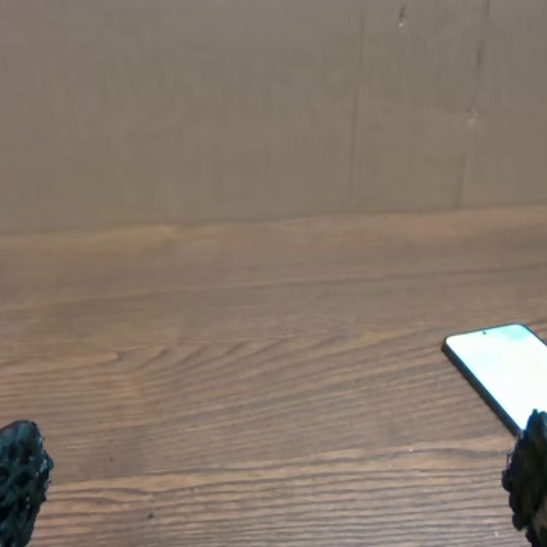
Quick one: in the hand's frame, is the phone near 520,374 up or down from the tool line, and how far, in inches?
Down 5.9 in.
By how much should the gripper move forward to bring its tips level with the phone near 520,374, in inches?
8.5 in.
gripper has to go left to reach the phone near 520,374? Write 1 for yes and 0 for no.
0
